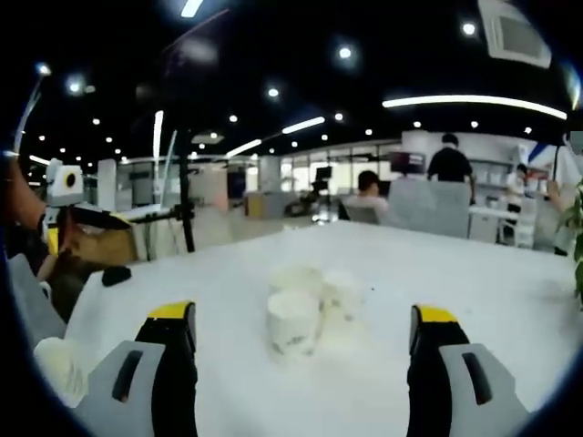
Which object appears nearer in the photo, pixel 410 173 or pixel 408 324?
pixel 408 324

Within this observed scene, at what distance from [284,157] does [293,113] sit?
217.0 centimetres

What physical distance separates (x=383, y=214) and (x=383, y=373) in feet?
5.291

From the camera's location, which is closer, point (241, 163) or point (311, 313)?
point (311, 313)

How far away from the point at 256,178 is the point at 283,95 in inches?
125.20

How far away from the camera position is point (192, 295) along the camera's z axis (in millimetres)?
317

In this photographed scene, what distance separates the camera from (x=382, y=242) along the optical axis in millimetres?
660

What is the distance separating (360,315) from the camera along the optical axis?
273 millimetres

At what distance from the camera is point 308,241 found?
699mm

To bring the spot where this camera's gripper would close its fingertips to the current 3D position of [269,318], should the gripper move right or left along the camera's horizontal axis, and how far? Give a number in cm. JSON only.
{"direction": "left", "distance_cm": 4.3}

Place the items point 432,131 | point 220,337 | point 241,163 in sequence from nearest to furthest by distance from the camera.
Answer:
1. point 220,337
2. point 432,131
3. point 241,163

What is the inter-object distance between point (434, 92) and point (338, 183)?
4135mm

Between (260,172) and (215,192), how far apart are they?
1680 mm

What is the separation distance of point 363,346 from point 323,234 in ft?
2.006

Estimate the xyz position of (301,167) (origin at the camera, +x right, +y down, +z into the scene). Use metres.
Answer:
(0.012, -1.719, 6.017)

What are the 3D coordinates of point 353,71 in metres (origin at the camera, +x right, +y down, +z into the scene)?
(0.828, -2.343, 2.253)

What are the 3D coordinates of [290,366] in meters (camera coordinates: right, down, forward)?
(-0.012, 0.166, 0.176)

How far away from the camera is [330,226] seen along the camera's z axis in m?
0.969

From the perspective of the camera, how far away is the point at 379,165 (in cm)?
529.5

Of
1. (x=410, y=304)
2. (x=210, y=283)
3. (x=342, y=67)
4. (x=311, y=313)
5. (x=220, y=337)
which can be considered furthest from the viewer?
(x=342, y=67)

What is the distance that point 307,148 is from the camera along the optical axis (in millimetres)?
6015

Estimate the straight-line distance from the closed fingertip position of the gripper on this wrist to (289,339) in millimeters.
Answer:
72

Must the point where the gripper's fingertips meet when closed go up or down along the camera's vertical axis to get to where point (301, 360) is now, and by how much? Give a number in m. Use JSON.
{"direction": "down", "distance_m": 0.095}

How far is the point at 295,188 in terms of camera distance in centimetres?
605.2

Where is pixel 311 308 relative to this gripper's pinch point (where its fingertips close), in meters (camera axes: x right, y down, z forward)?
(-0.001, 0.032, 0.054)

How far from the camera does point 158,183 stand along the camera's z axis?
518.5 cm

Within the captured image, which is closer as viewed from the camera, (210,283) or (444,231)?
(210,283)
